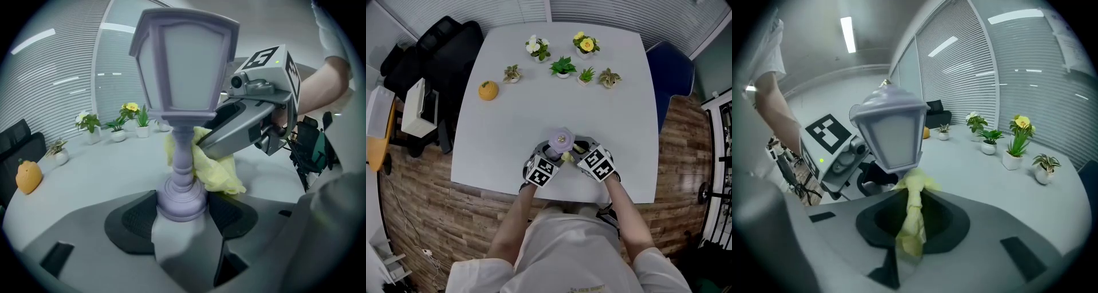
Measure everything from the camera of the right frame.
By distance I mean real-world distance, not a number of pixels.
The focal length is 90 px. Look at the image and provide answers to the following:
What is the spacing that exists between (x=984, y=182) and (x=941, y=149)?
22.4 centimetres

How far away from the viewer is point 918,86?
4.678ft

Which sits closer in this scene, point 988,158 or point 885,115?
point 885,115

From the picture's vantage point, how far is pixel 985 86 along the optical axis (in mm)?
516

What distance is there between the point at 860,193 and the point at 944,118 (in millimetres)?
975

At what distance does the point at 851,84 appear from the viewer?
2392 millimetres

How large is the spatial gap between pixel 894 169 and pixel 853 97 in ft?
12.54

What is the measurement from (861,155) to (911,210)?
0.12 meters

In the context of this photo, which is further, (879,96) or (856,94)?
(856,94)

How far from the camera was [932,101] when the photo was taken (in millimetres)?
1009

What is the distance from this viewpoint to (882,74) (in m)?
2.73

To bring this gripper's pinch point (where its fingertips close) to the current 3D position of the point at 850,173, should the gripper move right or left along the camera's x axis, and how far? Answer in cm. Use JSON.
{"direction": "left", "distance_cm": 9.1}

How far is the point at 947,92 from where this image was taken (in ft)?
2.98

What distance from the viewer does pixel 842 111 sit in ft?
8.45

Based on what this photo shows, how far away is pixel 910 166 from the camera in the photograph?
8.5 centimetres

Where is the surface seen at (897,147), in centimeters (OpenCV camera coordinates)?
(-1.3, 0.2, 7.1)

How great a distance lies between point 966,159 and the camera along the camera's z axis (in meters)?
0.27

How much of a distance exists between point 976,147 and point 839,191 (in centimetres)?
45.8

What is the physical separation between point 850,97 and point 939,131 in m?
3.69

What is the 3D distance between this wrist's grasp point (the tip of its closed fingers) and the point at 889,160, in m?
0.05

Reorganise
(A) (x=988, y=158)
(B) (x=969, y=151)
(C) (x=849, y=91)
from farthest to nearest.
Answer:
(C) (x=849, y=91)
(B) (x=969, y=151)
(A) (x=988, y=158)

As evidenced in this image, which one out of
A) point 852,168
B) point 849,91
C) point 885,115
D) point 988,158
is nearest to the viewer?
point 885,115

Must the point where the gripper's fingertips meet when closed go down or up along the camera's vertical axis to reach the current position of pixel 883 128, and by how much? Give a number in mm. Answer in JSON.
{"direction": "up", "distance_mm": 65}

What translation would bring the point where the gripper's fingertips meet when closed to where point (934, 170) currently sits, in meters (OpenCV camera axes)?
(0.069, 0.020, 0.139)

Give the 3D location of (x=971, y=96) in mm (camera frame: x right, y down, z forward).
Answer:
(550, -461, 662)

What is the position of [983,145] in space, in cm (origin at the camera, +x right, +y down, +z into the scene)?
(26.7, -0.2, 27.9)

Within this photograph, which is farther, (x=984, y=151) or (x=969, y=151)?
(x=969, y=151)
